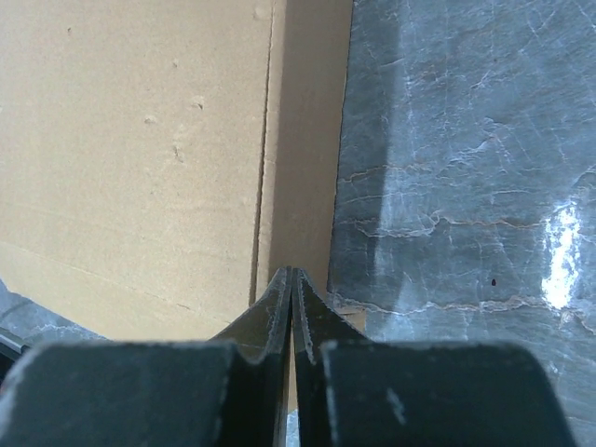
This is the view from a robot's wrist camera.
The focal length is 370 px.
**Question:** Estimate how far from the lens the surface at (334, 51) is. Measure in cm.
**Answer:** 16.9

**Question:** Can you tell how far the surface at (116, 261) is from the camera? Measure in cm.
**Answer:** 19.4

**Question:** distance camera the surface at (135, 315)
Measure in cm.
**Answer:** 19.2

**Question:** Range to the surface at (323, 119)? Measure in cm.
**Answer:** 16.8

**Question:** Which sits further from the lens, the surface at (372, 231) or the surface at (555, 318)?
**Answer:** surface at (372, 231)

